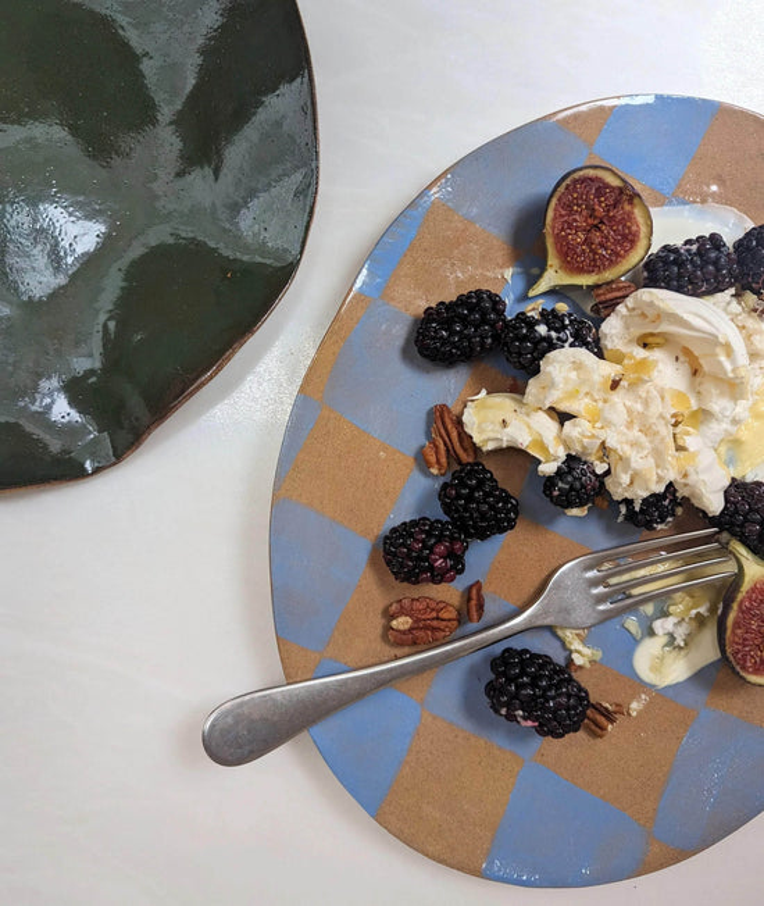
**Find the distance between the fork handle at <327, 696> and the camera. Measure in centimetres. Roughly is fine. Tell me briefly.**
The camera sees the fork handle at <327, 696> at a depth of 39 centimetres.

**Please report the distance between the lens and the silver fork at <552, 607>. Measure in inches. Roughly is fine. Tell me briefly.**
The silver fork at <552, 607> is at a depth of 16 inches.

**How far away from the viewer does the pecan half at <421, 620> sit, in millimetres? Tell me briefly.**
The z-distance from the camera to the pecan half at <421, 620> is 403 millimetres.

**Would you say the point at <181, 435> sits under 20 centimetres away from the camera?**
no

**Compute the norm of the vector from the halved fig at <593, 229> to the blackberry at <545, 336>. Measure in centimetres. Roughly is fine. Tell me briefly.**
The halved fig at <593, 229> and the blackberry at <545, 336> sit about 4 centimetres from each other.

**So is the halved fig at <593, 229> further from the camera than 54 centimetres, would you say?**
no

